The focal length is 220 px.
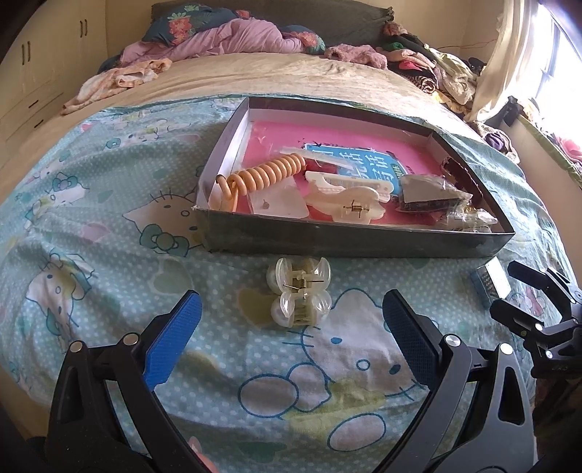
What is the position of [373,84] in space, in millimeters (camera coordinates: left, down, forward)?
(-294, -527, 638)

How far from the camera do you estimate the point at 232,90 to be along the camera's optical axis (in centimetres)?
39.4

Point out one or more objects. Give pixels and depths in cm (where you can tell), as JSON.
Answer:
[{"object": "pink book", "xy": [284, 140], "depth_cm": 25.2}, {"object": "orange coil tie", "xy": [266, 173]}, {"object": "dark tray", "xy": [349, 242], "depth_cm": 13.9}]

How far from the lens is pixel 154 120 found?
0.926 ft

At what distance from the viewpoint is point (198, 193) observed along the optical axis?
4.97 inches

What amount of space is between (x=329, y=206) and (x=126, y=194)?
19.2 centimetres

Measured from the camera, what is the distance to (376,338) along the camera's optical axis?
122mm

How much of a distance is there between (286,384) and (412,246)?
12.4 centimetres

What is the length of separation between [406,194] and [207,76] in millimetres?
630

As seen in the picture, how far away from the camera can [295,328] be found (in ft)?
0.408

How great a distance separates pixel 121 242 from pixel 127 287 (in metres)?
0.042

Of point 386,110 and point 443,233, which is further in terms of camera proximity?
point 386,110

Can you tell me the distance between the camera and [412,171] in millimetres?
241

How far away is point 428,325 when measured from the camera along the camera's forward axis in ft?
0.238

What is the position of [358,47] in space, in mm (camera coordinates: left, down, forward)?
(-444, -1218, 1058)

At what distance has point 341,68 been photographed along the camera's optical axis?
0.787 m

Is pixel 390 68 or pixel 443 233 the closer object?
pixel 443 233

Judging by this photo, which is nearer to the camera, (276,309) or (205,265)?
(276,309)
